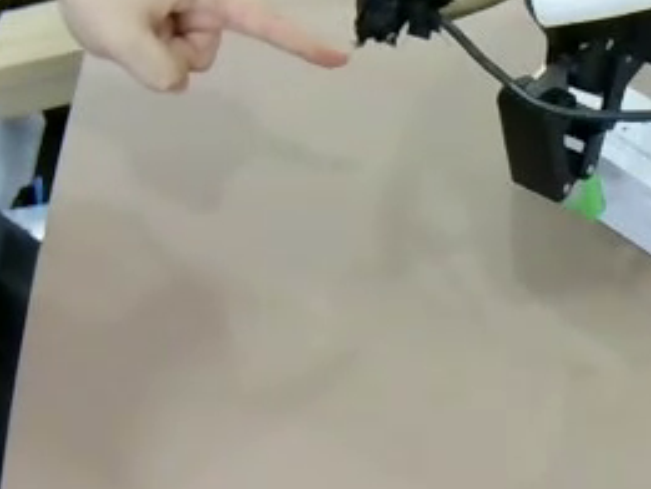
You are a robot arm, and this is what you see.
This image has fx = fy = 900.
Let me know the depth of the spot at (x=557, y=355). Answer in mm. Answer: 480 millimeters.
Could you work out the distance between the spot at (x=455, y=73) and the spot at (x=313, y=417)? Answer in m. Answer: 0.247 meters.
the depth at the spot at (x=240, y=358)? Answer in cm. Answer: 52.1 centimeters.
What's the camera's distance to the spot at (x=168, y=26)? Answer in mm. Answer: 480 millimeters.
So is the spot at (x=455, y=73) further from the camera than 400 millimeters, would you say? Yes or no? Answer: Yes.
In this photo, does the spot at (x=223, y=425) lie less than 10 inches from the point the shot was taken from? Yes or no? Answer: No.
